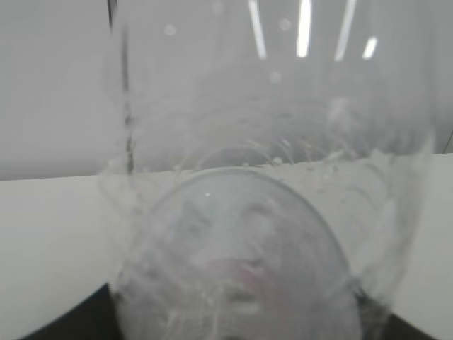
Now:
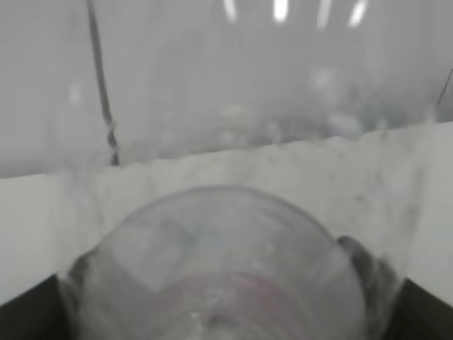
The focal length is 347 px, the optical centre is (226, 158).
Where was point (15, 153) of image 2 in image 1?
[32, 163]
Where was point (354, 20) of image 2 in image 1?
[367, 54]
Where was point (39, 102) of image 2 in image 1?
[60, 115]
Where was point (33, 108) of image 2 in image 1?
[53, 121]
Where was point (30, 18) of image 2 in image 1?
[60, 35]
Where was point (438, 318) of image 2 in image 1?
on the gripper
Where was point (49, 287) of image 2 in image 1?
on the gripper
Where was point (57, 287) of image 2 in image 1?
on the gripper
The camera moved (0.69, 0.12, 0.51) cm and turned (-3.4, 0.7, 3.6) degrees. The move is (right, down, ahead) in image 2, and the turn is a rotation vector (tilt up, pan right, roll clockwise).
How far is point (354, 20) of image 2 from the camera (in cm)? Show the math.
Match in image 1: (367, 54)
Lens distortion: small
Corrected for the turn = (367, 54) rotated by (3.4, -0.7, -3.6) degrees = (357, 23)
Disparity in x = 357 - 354 = 3 px, too small to triangulate
Depth by eye ≈ 33.7 cm
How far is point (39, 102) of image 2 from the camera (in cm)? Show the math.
Match in image 1: (60, 115)
Lens distortion: small
Corrected for the turn = (60, 115) rotated by (3.4, -0.7, -3.6) degrees = (50, 104)
Disparity in x = 50 - 39 = 11 px
Pixels from centre = 50 - 226 = -176 px
Depth = (focal length * move right - pixels from centre * move ahead) / disparity = (347 * 0.69 - (-176) * 0.51) / 11 = (239.43 - (-89.76)) / 11 = 329.19 / 11 = 29.9 cm
